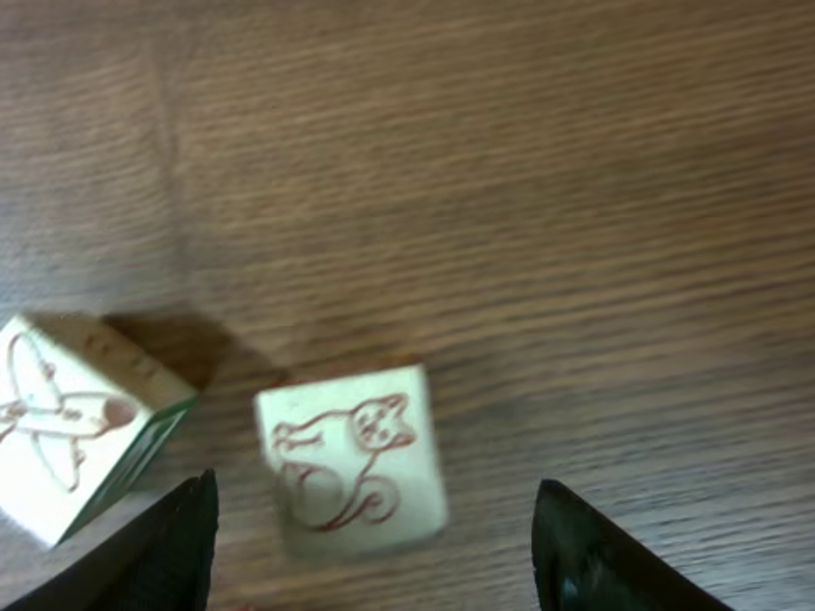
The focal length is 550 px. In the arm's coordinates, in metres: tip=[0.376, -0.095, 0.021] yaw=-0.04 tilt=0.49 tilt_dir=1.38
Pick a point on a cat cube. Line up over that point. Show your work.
Cat cube: pixel (348, 443)
Where the gripper would land: (373, 504)
Gap right in the image ≈ -0.004 m
Gap up in the image ≈ 0.011 m
Image right, in the arm's axes = (cos(yaw), sin(yaw)) = (cos(-0.04), sin(-0.04)) = (0.999, -0.040)
Image up, in the arm's axes = (-sin(yaw), cos(yaw)) = (0.040, 0.999)
Move = gap right * image right + gap up * image up = -0.004 * (0.999, -0.040) + 0.011 * (0.040, 0.999) = (-0.004, 0.011) m
Target = tip + move = (0.376, -0.095) + (-0.004, 0.011) = (0.372, -0.084) m
Distance to move = sqrt((-0.004)^2 + 0.011^2) = 0.012 m
Lined up already (within 0.02 m)? 0.012 < 0.02, so yes
